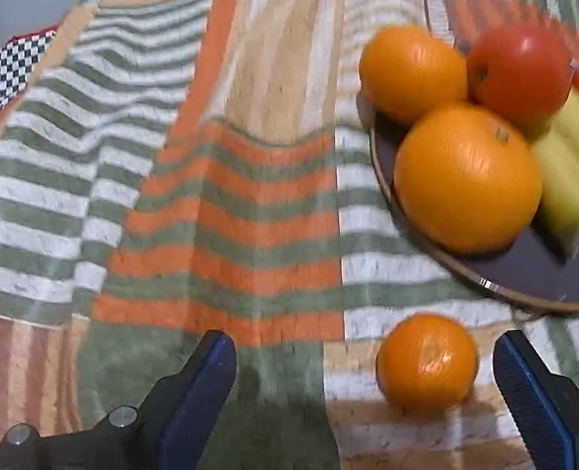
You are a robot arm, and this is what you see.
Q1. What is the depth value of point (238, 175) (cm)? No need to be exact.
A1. About 21cm.

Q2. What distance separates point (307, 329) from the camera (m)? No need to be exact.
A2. About 0.17m.

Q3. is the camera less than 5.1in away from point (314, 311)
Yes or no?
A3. No.

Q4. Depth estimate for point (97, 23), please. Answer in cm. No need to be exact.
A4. About 29cm.

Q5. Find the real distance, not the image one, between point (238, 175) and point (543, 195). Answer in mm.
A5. About 152mm.

